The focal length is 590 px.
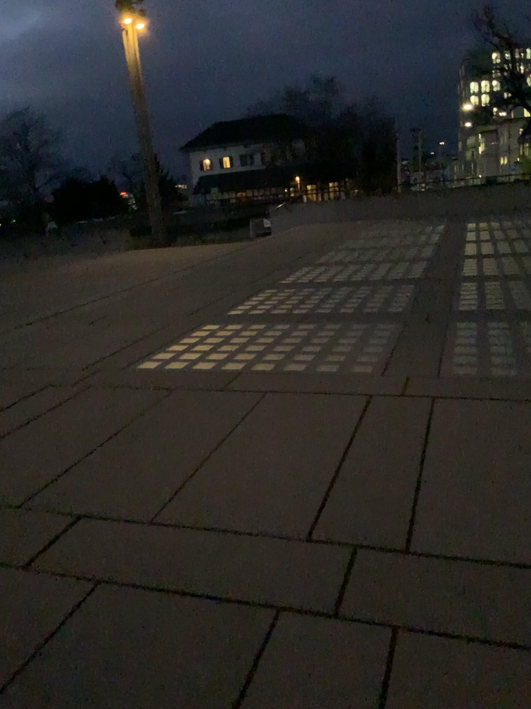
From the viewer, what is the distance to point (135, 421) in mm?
3902

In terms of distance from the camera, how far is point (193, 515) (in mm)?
2703

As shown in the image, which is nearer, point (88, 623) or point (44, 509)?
point (88, 623)

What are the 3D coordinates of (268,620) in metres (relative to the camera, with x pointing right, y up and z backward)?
(0.01, -0.93, -2.01)

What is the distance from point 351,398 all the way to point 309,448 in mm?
759

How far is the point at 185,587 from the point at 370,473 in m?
1.11

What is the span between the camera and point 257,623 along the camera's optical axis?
200cm

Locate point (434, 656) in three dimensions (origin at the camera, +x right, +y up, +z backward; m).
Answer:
(0.51, -0.93, -1.78)

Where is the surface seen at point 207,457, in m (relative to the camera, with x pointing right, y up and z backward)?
(-0.32, -0.61, -3.29)

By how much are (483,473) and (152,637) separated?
1.66 meters

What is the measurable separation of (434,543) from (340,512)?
440mm

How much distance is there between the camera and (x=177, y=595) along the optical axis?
218cm

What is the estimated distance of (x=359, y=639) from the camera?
1870 millimetres

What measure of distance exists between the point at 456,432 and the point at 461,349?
5.23ft

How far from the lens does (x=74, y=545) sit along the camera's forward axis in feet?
8.41

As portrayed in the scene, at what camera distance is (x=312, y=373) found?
14.8ft

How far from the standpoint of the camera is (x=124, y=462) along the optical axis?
3.31 m

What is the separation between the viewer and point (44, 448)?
142 inches

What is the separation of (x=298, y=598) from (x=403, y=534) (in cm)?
54
